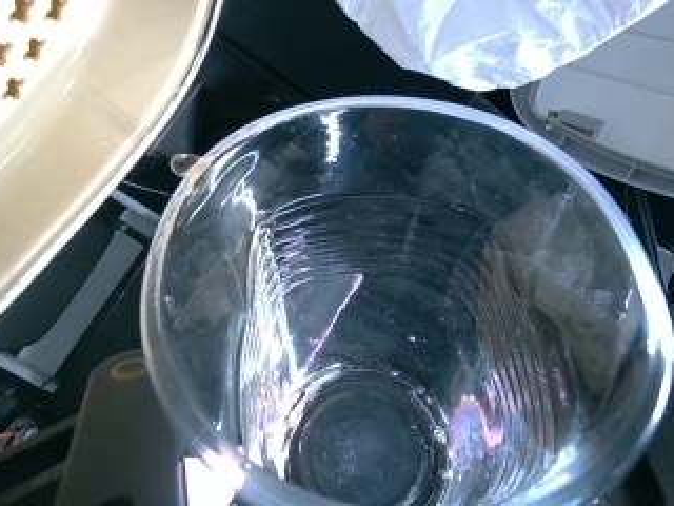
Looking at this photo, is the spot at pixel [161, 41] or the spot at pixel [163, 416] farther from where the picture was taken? the spot at pixel [161, 41]
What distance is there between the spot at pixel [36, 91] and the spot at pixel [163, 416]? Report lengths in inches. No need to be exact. 4 inches
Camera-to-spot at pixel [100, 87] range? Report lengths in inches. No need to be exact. 5 inches
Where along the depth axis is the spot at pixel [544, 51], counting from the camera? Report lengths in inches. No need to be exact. 7 inches
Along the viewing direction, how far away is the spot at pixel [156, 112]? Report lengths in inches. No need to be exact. 5 inches
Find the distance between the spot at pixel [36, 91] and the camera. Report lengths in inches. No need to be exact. 5 inches
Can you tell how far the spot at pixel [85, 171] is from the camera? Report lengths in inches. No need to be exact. 5 inches
